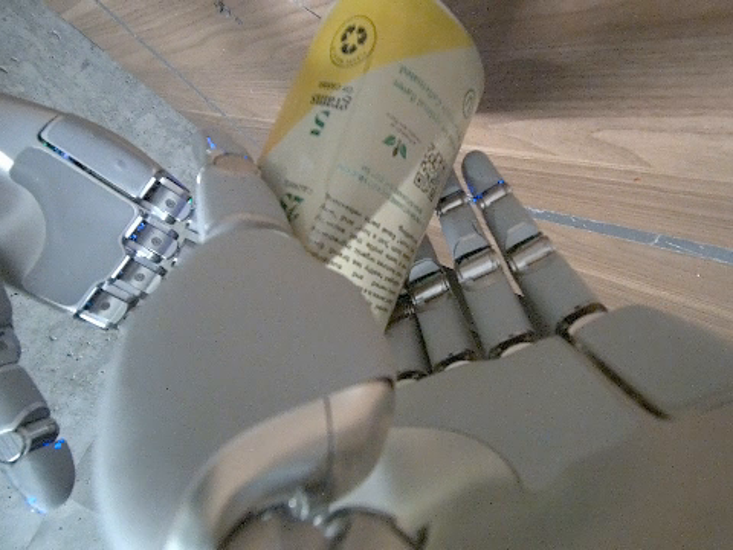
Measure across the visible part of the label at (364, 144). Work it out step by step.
True size ≈ 5.5 cm
Opposite edges: (281, 110), (445, 178)
Apparent size = √((445 - 281)² + (178 - 110)²) = 178 px
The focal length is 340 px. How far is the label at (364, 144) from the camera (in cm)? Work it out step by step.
Distance from the camera = focal length · true size / apparent size = 340 · 5.5 / 178 = 10.5 cm
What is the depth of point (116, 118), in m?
0.594
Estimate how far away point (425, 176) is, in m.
0.109
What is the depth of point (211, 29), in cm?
32.1
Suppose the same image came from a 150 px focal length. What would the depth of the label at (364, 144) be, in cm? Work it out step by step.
Distance from the camera = focal length · true size / apparent size = 150 · 5.5 / 178 = 4.6 cm
